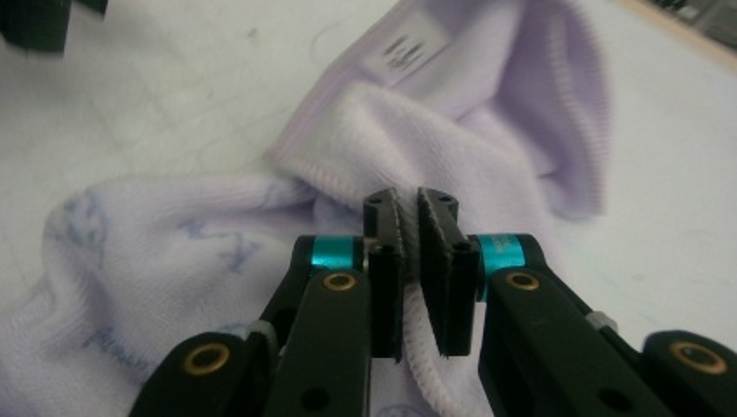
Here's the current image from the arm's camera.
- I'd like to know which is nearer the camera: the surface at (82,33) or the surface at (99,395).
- the surface at (99,395)
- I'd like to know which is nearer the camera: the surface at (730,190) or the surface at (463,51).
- the surface at (463,51)
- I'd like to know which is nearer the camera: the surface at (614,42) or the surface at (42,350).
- the surface at (42,350)
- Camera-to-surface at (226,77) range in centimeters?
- 19.0 cm
